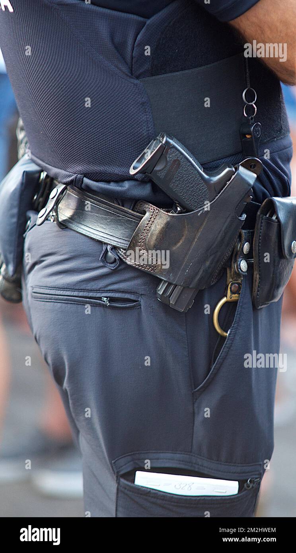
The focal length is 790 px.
Query: The black swivel clip at (250, 127) less wide than 0.01 m? Answer yes or no.
Result: no
Query: what depth is the black swivel clip at (250, 127) at
Result: about 0.910 m
Query: How long is the brass d-ring at (226, 298)?
Result: about 0.062 m
Query: How far back from the lens is the brass d-ring at (226, 298)?
Result: about 0.923 m
